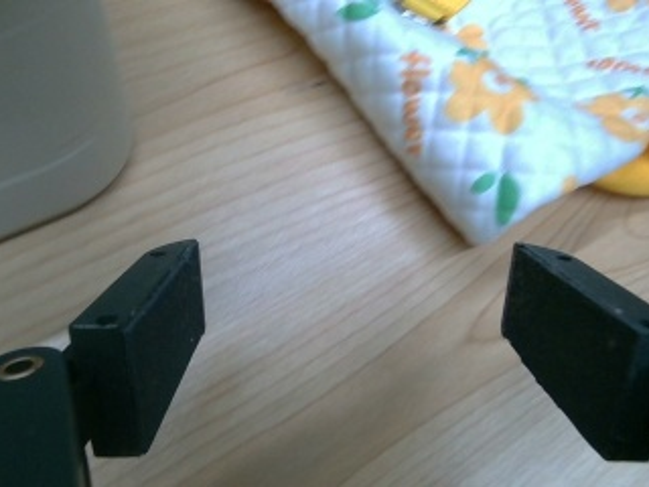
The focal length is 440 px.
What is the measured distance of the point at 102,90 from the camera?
0.109 meters

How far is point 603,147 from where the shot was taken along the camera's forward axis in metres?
0.133

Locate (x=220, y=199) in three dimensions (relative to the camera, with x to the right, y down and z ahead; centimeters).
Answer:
(-3.4, -1.4, 14.0)

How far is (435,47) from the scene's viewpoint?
13.6cm

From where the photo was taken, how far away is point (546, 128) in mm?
129

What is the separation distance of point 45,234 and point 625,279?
0.184 m

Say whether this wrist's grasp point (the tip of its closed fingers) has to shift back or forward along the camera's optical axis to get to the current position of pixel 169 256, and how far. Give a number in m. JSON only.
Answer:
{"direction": "back", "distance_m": 0.030}

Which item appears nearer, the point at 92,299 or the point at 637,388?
the point at 637,388

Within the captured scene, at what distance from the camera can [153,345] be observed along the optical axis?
0.070m

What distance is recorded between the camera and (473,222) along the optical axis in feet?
0.432

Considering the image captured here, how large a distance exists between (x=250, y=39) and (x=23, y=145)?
106mm

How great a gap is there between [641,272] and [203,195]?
0.486 feet

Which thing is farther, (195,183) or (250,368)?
(195,183)

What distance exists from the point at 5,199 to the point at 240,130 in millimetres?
74

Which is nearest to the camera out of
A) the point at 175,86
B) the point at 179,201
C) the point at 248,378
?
the point at 248,378

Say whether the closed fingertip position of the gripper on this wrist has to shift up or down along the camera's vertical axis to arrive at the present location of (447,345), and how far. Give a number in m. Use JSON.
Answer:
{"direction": "down", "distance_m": 0.022}

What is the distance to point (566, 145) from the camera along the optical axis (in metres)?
0.128

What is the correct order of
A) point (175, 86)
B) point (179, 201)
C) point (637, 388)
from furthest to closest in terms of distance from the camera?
point (175, 86)
point (179, 201)
point (637, 388)

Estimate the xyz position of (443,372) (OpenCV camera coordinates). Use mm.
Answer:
(33, 36, 125)

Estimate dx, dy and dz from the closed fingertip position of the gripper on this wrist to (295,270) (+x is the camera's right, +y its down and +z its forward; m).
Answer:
(-0.015, 0.001, 0.019)

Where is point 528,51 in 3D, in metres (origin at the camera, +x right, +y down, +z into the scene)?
(0.078, -0.074, 0.170)

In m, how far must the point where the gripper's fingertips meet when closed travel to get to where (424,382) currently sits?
0.039

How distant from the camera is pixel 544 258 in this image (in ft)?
0.287

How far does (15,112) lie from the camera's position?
0.093 meters

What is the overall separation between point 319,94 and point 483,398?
11.9cm

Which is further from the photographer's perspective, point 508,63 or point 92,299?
point 508,63

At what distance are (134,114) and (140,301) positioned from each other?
0.349 ft
